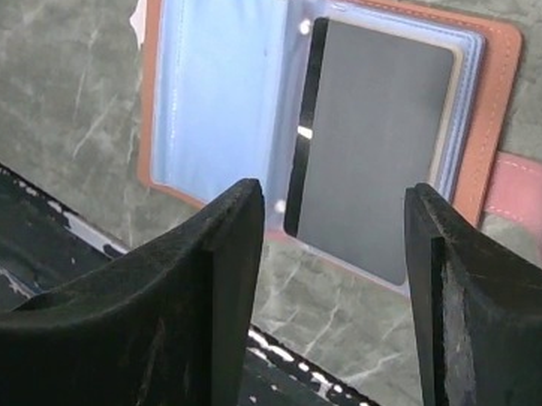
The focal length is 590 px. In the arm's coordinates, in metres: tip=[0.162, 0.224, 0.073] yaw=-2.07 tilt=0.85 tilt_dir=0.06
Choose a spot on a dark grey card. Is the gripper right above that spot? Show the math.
Dark grey card: pixel (382, 84)
Going straight down, the gripper lands at: (431, 146)
Offset right in the image: about -0.019 m
Offset up in the image: about 0.019 m
Image right, in the arm's axes = (cos(yaw), sin(yaw)) = (cos(-2.07), sin(-2.07)) = (-0.479, -0.878)
Image up, in the arm's axes = (-sin(yaw), cos(yaw)) = (0.878, -0.479)
Move = offset right * image right + offset up * image up = -0.019 * (-0.479, -0.878) + 0.019 * (0.878, -0.479) = (0.026, 0.008) m
Goal = tip + move = (0.162, 0.224) + (0.026, 0.008) = (0.188, 0.232) m
Length of the move = sqrt(0.026^2 + 0.008^2) = 0.027 m
Lined up (within 0.02 m)? 0.027 >= 0.02, so no
